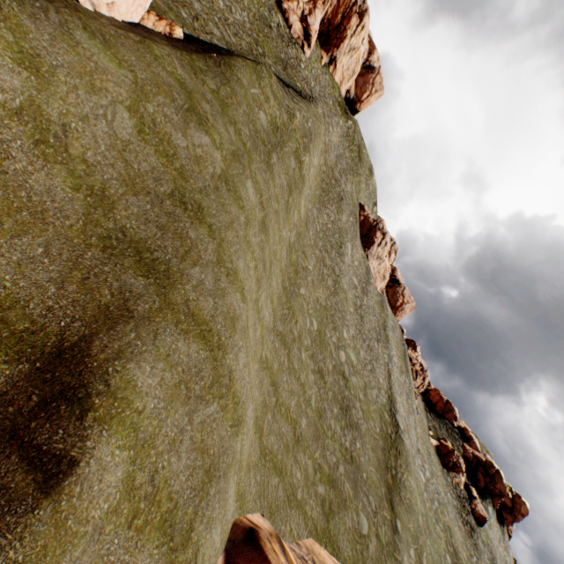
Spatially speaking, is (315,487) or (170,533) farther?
(315,487)

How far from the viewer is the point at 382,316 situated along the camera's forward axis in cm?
4841

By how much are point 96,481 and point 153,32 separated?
1999 centimetres

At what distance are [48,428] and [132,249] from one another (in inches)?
196

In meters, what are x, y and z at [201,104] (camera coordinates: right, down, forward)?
(-3.86, -8.50, 13.49)

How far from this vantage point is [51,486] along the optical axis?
545 centimetres

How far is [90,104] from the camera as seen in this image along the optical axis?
858 centimetres

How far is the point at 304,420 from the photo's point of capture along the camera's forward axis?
19438mm

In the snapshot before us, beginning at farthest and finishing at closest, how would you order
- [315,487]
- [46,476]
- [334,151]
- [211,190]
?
[334,151] → [315,487] → [211,190] → [46,476]

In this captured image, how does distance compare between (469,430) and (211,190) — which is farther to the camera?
(469,430)

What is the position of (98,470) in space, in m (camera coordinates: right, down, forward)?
(-3.99, 4.09, 6.12)

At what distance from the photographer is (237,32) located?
30484 millimetres

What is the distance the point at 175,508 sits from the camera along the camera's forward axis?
26.5 feet

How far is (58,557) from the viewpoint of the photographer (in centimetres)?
551

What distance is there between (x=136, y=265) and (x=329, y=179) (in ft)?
126

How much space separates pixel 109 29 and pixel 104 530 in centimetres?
1567

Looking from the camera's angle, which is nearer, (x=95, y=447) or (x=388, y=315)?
(x=95, y=447)

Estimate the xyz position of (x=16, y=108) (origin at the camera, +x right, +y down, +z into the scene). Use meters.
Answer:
(-6.60, -4.30, 7.01)

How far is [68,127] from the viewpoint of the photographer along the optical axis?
8.00 m

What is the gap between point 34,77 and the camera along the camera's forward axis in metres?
7.37

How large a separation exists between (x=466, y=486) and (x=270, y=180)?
63364 millimetres

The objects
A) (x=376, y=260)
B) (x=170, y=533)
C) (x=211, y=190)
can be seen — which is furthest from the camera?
(x=376, y=260)

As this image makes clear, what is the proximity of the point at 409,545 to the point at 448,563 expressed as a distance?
51.1 feet
